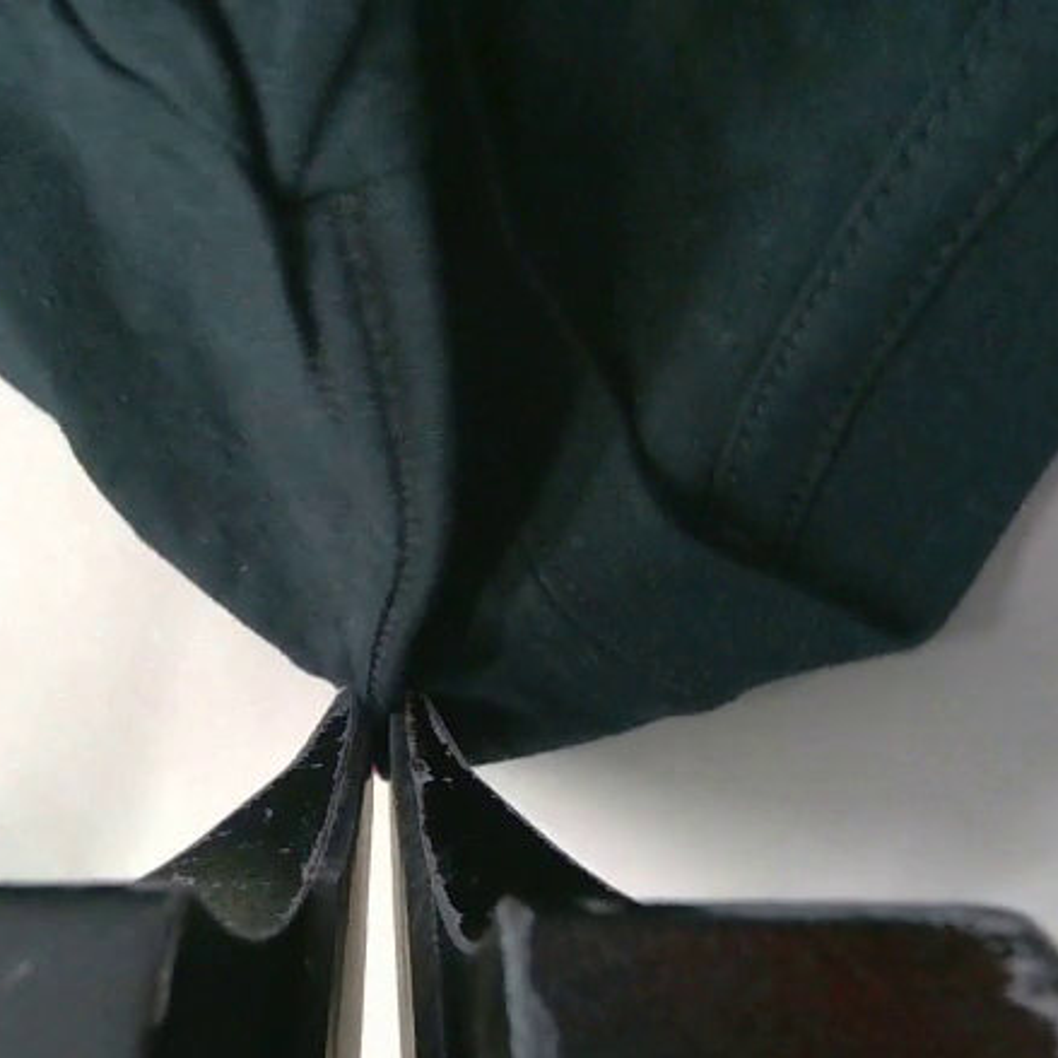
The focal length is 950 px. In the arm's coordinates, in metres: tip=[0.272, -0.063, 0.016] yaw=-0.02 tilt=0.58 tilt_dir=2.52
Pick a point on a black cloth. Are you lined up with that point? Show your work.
Black cloth: pixel (589, 372)
Going straight down, the gripper lands at: (428, 660)
Offset right in the picture ~ 0.022 m
Offset up in the picture ~ 0.054 m
Picture right, in the arm's axes = (cos(yaw), sin(yaw)) = (cos(-0.02), sin(-0.02)) = (1.000, -0.020)
Picture up, in the arm's axes = (-sin(yaw), cos(yaw)) = (0.020, 1.000)
Move = offset right * picture right + offset up * picture up = 0.022 * (1.000, -0.020) + 0.054 * (0.020, 1.000) = (0.023, 0.054) m
New position = tip + move = (0.272, -0.063) + (0.023, 0.054) = (0.295, -0.009) m
Distance to move = sqrt(0.023**2 + 0.054**2) = 0.059 m
Lined up (within 0.02 m)? 0.059 >= 0.02, so no
